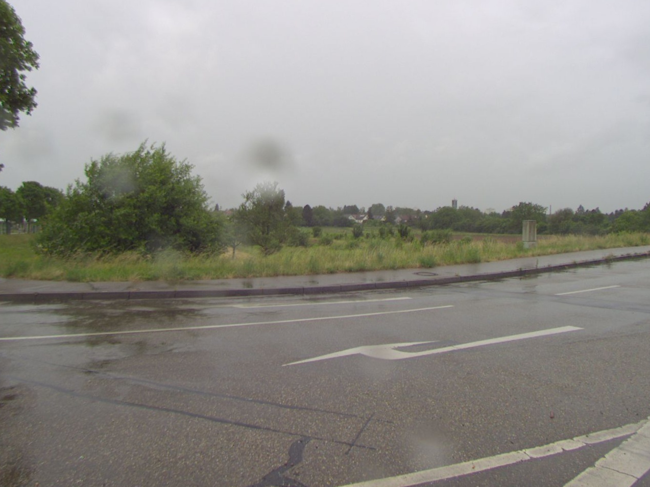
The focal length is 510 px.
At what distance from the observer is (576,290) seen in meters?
11.8

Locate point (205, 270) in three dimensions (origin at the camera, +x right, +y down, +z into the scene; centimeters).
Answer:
(-333, 73, 1399)

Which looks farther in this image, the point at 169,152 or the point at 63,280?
the point at 169,152

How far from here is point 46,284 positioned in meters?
11.8

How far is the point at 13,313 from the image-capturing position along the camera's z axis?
339 inches

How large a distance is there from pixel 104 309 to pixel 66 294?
2.24 m

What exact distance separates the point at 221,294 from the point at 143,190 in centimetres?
1132

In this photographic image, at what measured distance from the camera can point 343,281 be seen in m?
12.8

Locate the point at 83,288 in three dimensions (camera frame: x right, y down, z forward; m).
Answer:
(-5.46, 0.99, 11.16)

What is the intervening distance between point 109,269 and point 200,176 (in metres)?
9.77

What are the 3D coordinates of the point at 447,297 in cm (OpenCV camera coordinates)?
(255, 108, 1097)

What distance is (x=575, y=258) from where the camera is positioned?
19339mm

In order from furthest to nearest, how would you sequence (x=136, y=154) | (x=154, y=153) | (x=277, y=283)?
(x=154, y=153)
(x=136, y=154)
(x=277, y=283)

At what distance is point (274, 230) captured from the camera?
5153 cm

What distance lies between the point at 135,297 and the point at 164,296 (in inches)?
25.2

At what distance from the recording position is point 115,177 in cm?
2118

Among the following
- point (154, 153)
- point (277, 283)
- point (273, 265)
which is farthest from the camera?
point (154, 153)

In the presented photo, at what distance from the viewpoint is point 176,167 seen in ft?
82.9

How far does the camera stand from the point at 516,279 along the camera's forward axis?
14.5 meters

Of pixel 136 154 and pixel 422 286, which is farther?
pixel 136 154

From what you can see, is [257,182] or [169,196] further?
[257,182]

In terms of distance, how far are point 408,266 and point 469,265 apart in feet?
6.74

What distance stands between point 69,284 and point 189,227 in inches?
374
